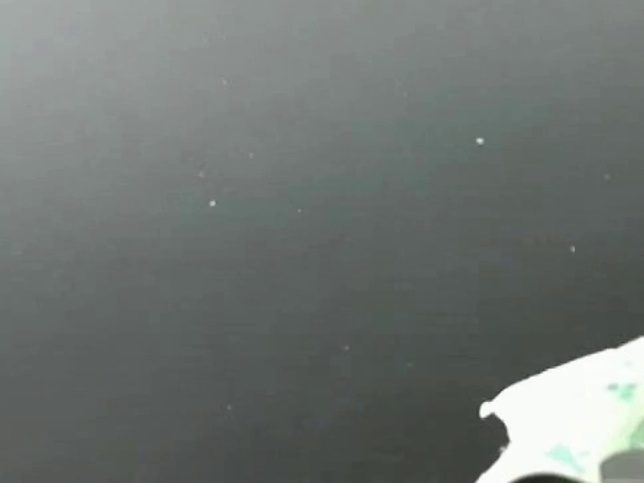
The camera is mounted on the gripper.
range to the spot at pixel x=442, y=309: 0.43 meters
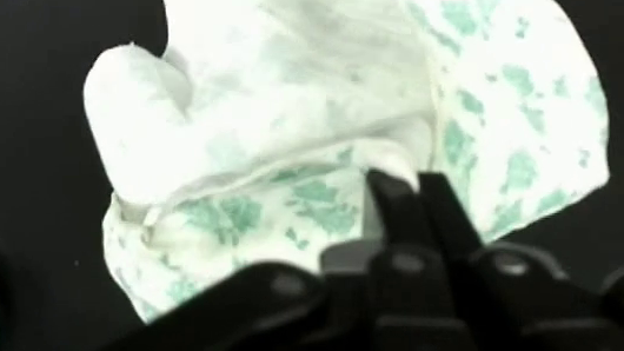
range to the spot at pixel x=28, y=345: 0.57 meters
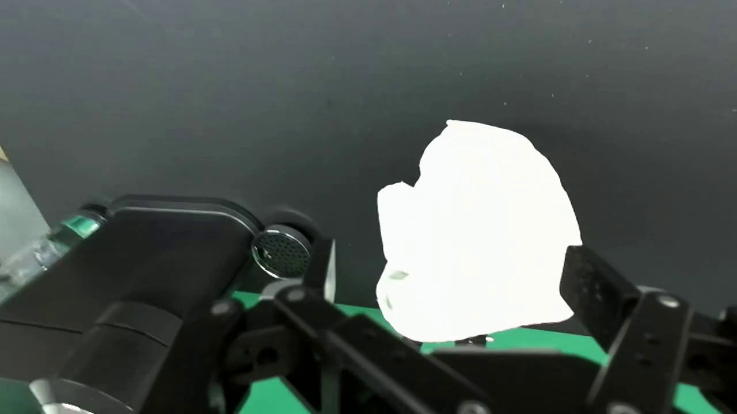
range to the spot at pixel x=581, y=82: 0.42 meters
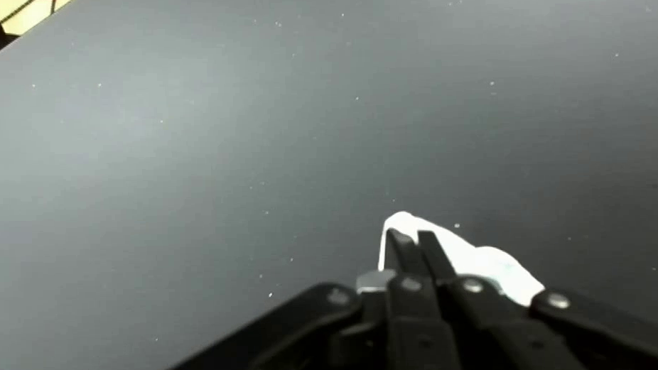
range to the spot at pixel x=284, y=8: 0.29 meters
